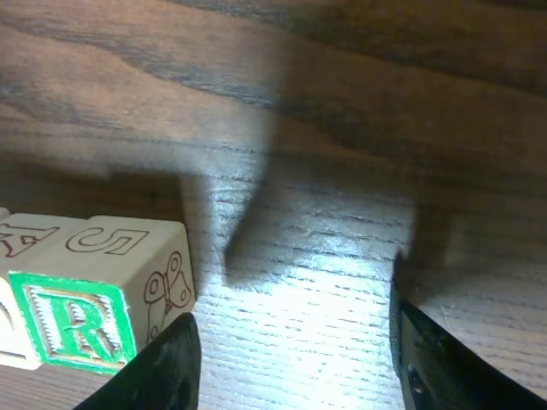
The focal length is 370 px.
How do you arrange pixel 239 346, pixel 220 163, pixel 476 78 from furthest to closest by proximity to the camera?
pixel 239 346
pixel 220 163
pixel 476 78

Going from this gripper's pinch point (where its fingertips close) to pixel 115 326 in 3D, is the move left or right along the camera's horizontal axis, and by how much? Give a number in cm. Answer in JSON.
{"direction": "left", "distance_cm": 3.8}

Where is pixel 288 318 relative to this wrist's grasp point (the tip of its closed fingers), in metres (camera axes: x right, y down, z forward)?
(0.002, -0.001, 0.014)

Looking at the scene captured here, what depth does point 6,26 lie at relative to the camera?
0.308 feet

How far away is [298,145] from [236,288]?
0.156ft

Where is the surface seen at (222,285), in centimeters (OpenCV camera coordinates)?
(-1.5, 2.4, 11.0)

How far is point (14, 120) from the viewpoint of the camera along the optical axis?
0.343ft

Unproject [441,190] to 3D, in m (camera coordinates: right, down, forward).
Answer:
(0.039, -0.003, 0.084)

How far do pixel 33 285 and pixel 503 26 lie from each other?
114 mm

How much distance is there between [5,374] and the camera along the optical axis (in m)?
0.158

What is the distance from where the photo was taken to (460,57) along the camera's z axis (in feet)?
0.238

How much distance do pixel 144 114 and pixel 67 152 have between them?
28mm

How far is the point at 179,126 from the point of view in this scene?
0.307 ft

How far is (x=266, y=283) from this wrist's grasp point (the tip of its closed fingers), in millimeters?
17

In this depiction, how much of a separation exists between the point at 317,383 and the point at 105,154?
0.094 meters

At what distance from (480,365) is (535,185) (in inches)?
1.67

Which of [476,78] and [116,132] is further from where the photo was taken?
[116,132]

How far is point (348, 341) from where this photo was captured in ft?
0.353

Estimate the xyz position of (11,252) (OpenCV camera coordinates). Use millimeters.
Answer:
(-66, 12, 95)

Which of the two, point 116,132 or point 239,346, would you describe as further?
point 239,346

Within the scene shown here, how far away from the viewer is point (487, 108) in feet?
0.247

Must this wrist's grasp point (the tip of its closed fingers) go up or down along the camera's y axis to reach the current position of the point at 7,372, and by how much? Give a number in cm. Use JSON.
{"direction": "down", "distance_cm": 3.6}

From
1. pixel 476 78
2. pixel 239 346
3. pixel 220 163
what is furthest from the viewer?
pixel 239 346

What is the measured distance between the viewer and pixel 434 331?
2.90 inches

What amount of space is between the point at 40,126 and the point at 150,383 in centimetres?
7.8

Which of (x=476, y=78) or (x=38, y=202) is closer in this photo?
(x=476, y=78)

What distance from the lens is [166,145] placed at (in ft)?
0.315
